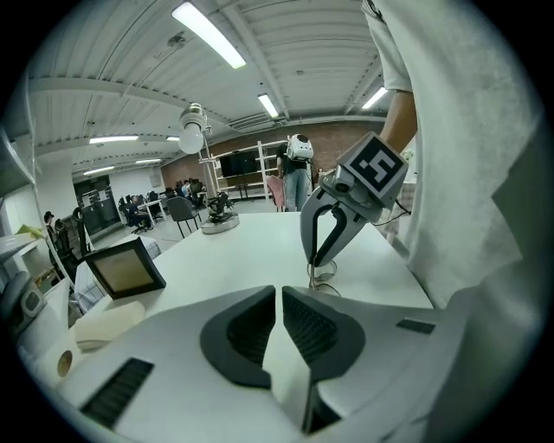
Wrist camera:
[request] Depth to the spot at x=334, y=142, please. Answer in m. Use a full sentence.
[reply] The photo places the spot at x=334, y=142 at a depth of 3.8 m.
[request] Tell me the distance from the camera to the spot at x=351, y=109. Answer in m. Use a full sentence.
[reply] In this image, the depth of the spot at x=351, y=109 is roughly 3.1 m.
[request] Is the spot at x=262, y=191 out past 6 m from the camera?
[reply] Nope.
[request] Say the depth of the spot at x=304, y=105. Answer in m. Use a full sentence.
[reply] The depth of the spot at x=304, y=105 is 3.1 m.
[request] How far off is the spot at x=351, y=109 from the spot at x=304, y=105 in m? Use a full sentence.
[reply] Measured in 3D, the distance from the spot at x=304, y=105 to the spot at x=351, y=109 is 1.6 m.
[request] Farther one, the spot at x=190, y=110 or the spot at x=242, y=121? Use a full sentence.
[reply] Of the spot at x=190, y=110 and the spot at x=242, y=121, the more remote from the camera is the spot at x=242, y=121.
